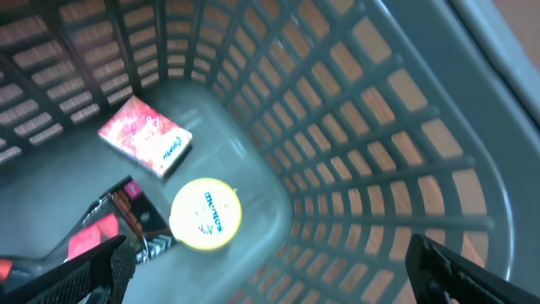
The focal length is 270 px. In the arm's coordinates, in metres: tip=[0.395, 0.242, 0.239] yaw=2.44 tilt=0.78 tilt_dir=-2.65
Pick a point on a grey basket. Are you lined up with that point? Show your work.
Grey basket: pixel (377, 104)
Spot straight below the gripper: (211, 235)
Offset right in the image ≈ 0.085 m
Offset up in the image ≈ 0.082 m
Image right, in the arm's axes = (cos(yaw), sin(yaw)) = (cos(2.44), sin(2.44)) = (-0.764, 0.645)
Image up, in the arm's axes = (-sin(yaw), cos(yaw)) = (-0.645, -0.764)
Move = offset right · image right + offset up · image up = 0.085 · (-0.764, 0.645) + 0.082 · (-0.645, -0.764) = (-0.118, -0.008) m
Goal = tip + move = (0.395, 0.242) + (-0.118, -0.008) = (0.277, 0.234) m
Distance to move = √((-0.118)² + (-0.008)²) = 0.118 m
Lined up (within 0.02 m)? 0.118 ≥ 0.02, so no
